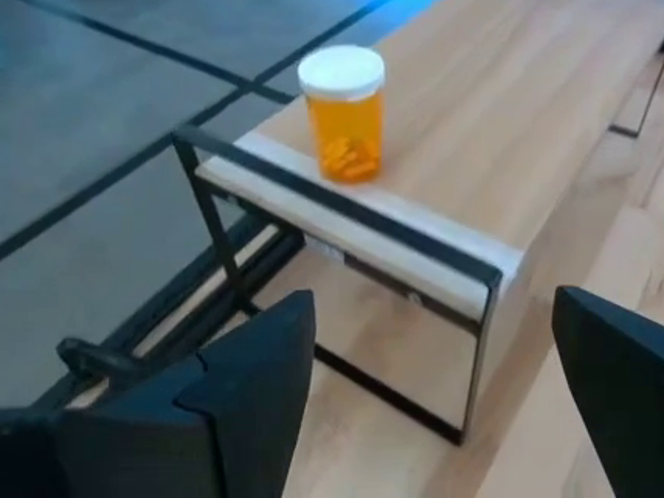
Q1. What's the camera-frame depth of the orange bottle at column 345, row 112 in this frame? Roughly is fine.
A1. 10 inches

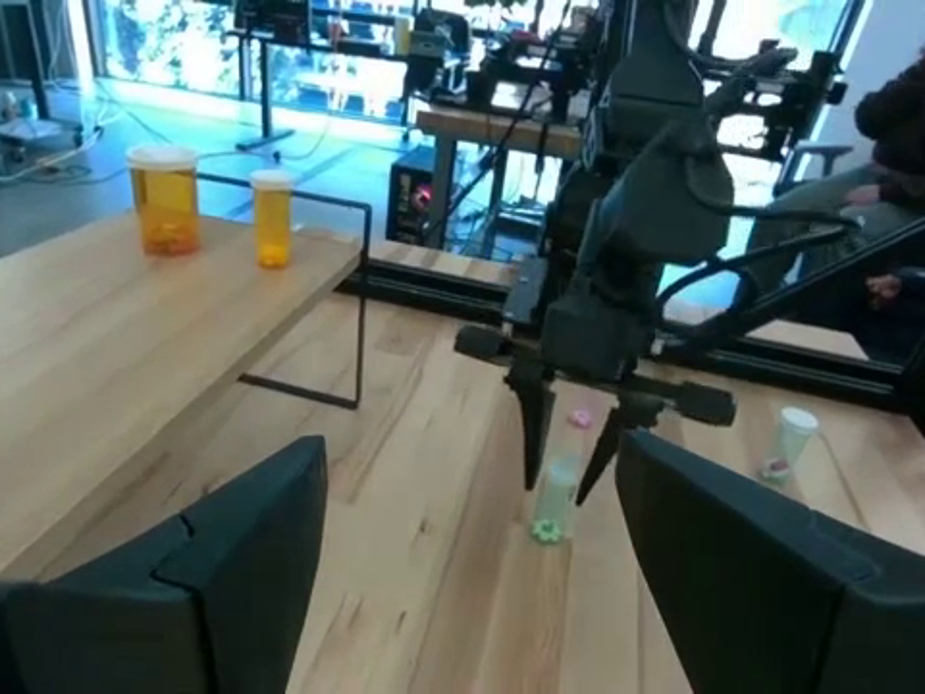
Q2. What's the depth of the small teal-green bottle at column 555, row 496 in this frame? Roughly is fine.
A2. 17 inches

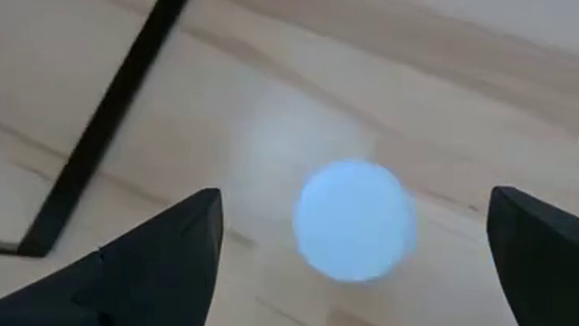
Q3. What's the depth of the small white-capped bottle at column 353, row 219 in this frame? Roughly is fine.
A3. 4 inches

